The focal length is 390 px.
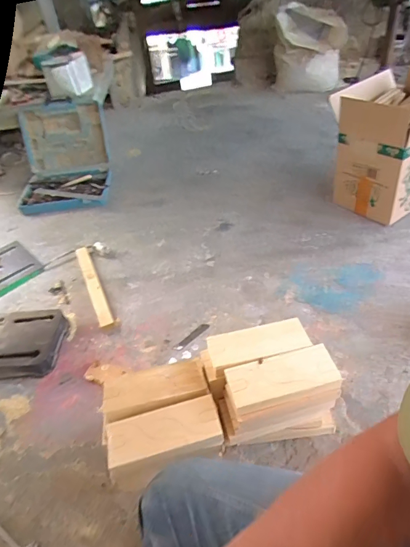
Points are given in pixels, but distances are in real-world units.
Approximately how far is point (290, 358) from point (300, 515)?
337 mm

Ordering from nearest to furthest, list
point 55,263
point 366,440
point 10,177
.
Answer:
1. point 366,440
2. point 55,263
3. point 10,177

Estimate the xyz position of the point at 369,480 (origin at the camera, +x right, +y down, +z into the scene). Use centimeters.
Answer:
(13.8, 17.4, 32.5)

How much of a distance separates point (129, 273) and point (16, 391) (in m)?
0.428

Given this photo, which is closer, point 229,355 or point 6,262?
point 229,355

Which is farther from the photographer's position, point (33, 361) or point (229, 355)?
point (33, 361)

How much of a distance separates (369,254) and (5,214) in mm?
1262

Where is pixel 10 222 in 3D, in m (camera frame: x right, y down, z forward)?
(-0.716, -0.189, 1.421)

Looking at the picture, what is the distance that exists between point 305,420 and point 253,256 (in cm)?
56.1

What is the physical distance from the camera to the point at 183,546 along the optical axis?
0.452 meters

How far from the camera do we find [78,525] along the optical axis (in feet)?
2.072

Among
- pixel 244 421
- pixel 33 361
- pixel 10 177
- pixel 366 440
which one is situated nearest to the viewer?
pixel 366 440

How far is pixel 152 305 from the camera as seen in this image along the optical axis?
100.3cm

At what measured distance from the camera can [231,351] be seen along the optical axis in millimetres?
678

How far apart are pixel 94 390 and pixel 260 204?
0.808 m

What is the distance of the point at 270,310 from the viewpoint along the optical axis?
951mm

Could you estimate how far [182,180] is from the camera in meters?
1.600

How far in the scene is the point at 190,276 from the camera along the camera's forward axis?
1.083 metres

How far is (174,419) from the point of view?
62.1 centimetres

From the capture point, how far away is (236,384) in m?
0.622

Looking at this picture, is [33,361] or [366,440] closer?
[366,440]

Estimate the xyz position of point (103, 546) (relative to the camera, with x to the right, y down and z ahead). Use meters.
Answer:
(-0.159, 0.428, 0.607)

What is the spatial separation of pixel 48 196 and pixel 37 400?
2.917 feet
